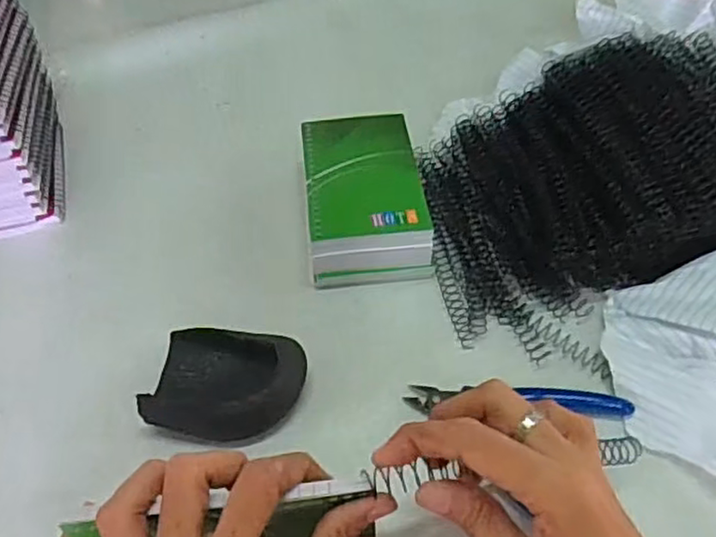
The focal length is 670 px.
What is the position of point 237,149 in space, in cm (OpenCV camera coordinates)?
(-9.9, -9.7, 54.9)

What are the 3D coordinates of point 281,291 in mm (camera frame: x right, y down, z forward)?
(-52, 16, 459)

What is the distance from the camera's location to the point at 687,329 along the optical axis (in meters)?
0.396

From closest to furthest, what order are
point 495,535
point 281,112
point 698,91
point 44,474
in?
1. point 495,535
2. point 44,474
3. point 698,91
4. point 281,112

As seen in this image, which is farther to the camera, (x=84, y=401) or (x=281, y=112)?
(x=281, y=112)

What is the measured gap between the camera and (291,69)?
2.032 feet

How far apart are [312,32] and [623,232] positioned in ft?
1.271

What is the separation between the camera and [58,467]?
1.251 ft

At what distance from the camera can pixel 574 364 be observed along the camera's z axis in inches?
15.89

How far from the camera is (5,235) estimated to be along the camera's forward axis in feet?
1.615

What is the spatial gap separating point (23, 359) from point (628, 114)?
426mm

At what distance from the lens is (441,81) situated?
0.600 m

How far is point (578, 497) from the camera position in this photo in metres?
0.250

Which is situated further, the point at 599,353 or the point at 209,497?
the point at 599,353

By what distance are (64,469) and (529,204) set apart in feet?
1.085

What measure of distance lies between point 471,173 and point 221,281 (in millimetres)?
195

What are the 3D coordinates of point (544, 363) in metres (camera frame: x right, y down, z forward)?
(0.113, 0.057, 0.406)

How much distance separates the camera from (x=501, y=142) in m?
0.487

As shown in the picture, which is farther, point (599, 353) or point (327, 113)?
point (327, 113)

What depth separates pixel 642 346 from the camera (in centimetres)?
40.5

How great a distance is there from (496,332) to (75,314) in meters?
0.279

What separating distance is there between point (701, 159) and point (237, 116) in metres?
0.359

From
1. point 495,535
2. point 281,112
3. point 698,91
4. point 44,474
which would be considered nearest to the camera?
point 495,535
